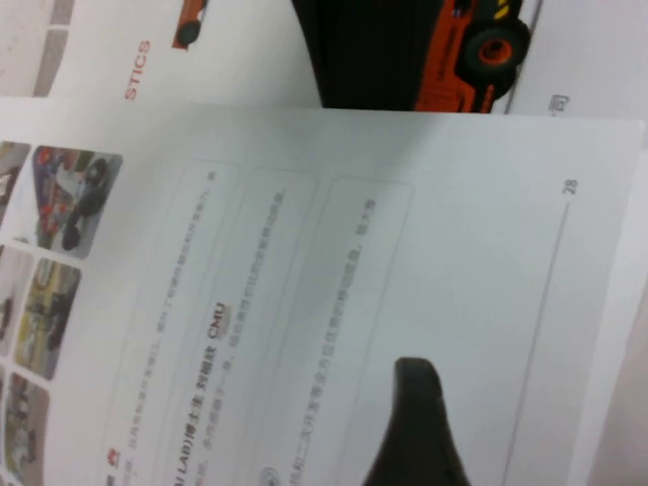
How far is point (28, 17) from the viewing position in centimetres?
33.6

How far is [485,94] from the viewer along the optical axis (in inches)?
7.13

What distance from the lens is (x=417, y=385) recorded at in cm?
9.9

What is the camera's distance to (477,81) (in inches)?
7.13

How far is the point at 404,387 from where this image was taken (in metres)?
0.098

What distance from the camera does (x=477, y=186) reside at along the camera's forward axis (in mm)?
165

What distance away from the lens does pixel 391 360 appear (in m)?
0.166

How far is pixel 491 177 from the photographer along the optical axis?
0.535 ft

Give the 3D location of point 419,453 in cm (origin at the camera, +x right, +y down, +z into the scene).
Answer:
(1.3, 2.6, 8.0)

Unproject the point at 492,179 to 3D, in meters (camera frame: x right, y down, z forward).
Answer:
(0.046, -0.019, 0.163)

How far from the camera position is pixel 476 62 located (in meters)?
0.181
